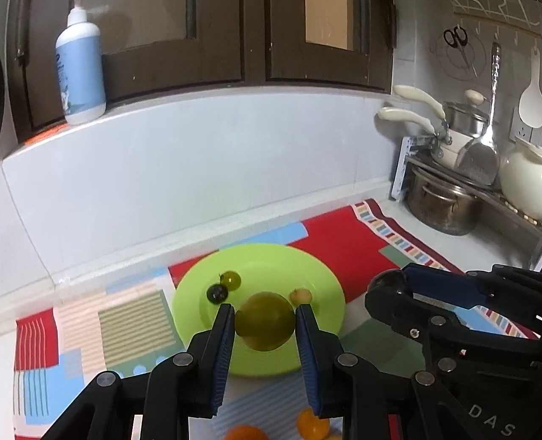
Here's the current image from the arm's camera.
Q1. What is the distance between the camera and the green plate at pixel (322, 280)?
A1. The z-distance from the camera to the green plate at pixel (322, 280) is 13.4 inches.

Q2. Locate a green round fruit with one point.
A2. (265, 322)

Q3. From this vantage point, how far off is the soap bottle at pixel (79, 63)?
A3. Seen from the camera, the soap bottle at pixel (79, 63) lies at a depth of 7.6 inches.

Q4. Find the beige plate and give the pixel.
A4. I don't see any beige plate in this image.

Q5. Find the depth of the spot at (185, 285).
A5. Seen from the camera, the spot at (185, 285) lies at a depth of 12.8 inches.

